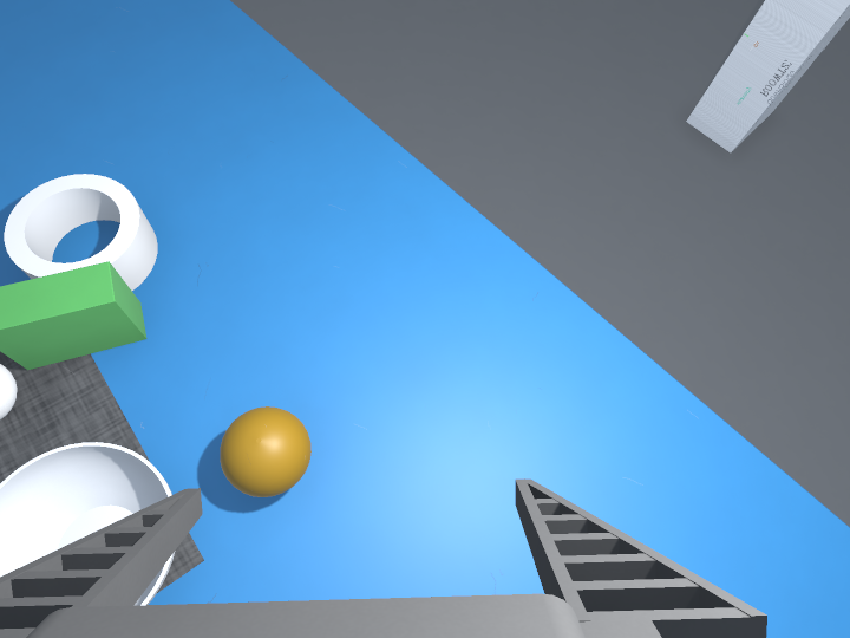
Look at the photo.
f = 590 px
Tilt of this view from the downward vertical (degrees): 26
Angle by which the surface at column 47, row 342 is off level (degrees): 90
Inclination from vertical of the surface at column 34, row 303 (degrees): 90
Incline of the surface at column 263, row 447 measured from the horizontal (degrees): 10
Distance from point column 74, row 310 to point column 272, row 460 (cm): 19
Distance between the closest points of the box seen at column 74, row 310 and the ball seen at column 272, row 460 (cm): 12
